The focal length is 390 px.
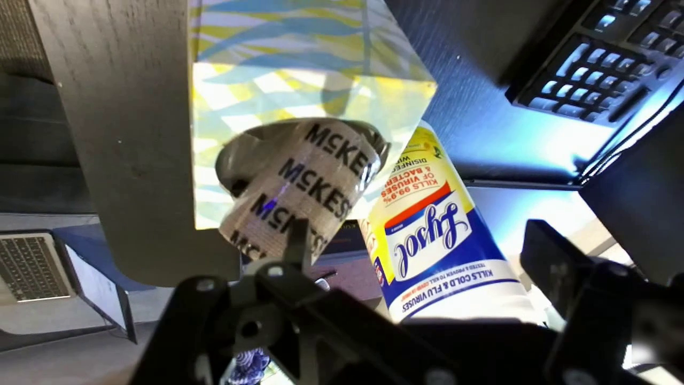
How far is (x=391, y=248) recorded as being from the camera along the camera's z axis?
29.4 centimetres

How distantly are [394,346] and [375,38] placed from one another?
0.134m

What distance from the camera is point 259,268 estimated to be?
0.117 meters

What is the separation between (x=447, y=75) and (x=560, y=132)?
178 mm

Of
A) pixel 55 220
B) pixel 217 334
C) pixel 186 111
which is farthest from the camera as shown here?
pixel 55 220

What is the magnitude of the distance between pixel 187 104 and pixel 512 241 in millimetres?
510

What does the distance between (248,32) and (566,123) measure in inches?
14.37

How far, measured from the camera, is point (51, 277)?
2.892 ft

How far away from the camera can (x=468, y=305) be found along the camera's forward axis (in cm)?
25.3

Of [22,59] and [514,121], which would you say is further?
[22,59]

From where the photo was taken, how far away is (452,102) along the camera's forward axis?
1.129 feet

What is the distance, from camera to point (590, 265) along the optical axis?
0.412ft

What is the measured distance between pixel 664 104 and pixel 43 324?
1.333m

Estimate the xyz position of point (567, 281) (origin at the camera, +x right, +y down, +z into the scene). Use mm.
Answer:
(73, 29, 129)

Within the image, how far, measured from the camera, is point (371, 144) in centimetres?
18.1

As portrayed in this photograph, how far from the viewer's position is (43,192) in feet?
2.562

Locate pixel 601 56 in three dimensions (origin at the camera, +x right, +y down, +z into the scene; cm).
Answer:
(20.3, -10.8, 31.0)

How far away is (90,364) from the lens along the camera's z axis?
3.942 feet

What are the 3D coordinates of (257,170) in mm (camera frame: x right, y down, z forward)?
(-40, -11, 180)

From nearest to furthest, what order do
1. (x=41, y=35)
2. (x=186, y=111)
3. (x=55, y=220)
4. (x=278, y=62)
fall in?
(x=278, y=62), (x=41, y=35), (x=186, y=111), (x=55, y=220)

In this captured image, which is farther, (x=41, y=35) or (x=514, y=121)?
(x=514, y=121)

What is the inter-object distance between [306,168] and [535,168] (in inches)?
15.09

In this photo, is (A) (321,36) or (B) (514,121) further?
(B) (514,121)
